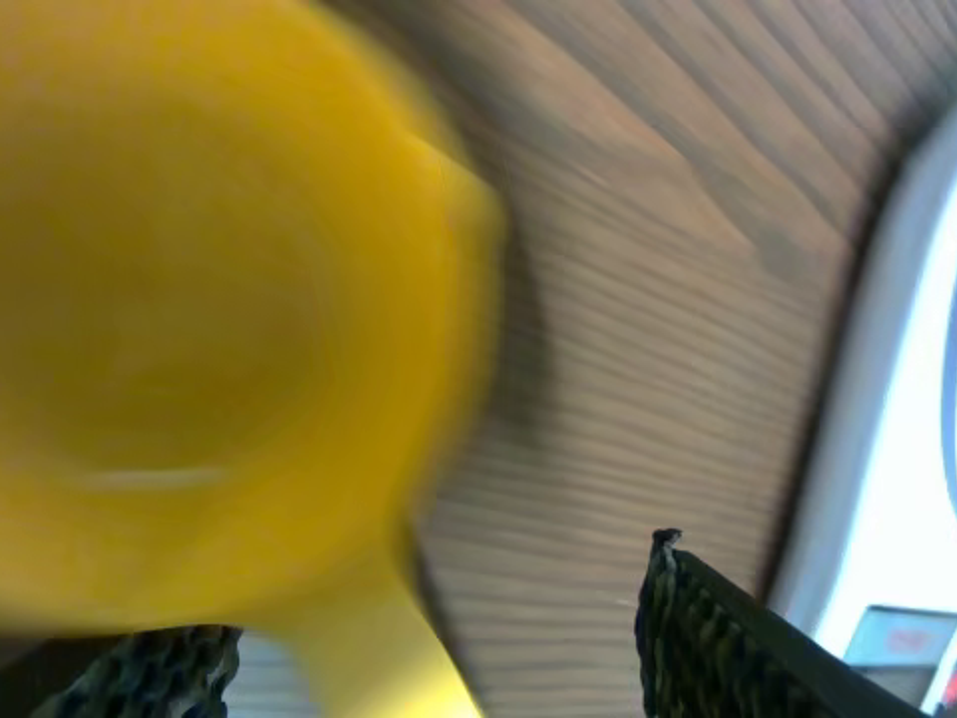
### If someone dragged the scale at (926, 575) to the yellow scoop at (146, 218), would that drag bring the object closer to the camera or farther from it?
closer

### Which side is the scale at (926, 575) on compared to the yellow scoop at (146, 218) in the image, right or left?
right

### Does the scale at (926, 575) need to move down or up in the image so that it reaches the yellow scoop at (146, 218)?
up

